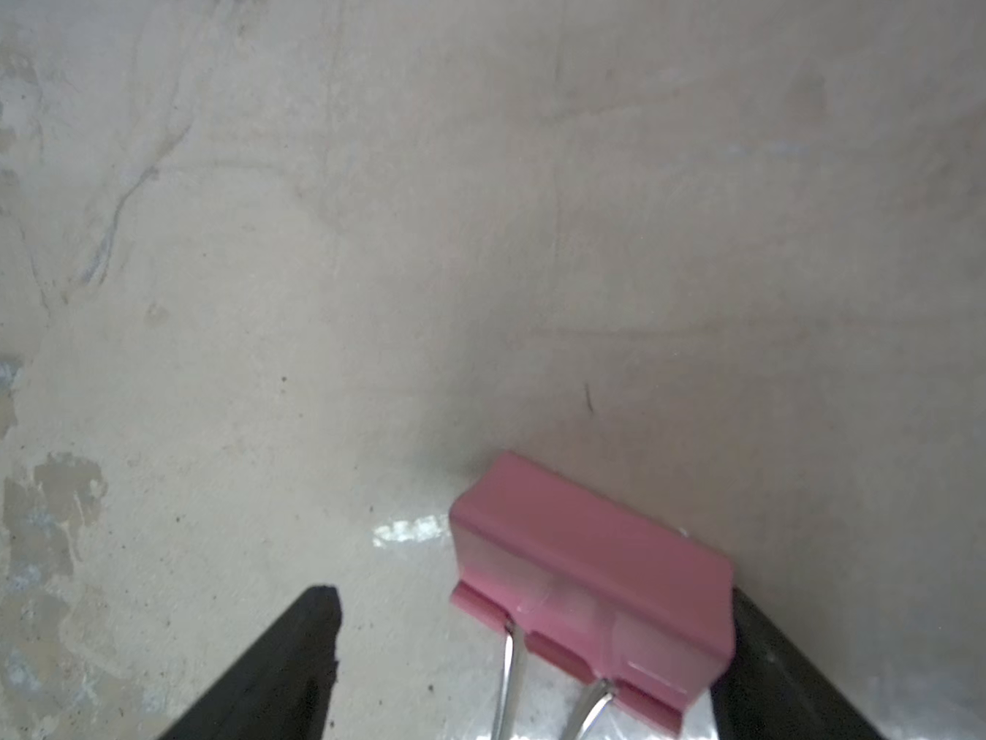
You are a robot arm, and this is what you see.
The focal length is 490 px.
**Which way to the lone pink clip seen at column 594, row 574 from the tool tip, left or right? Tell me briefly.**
Right, no doubt.

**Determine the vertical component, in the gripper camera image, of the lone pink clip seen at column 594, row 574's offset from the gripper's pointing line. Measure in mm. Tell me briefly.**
12 millimetres up relative to the gripper axis.

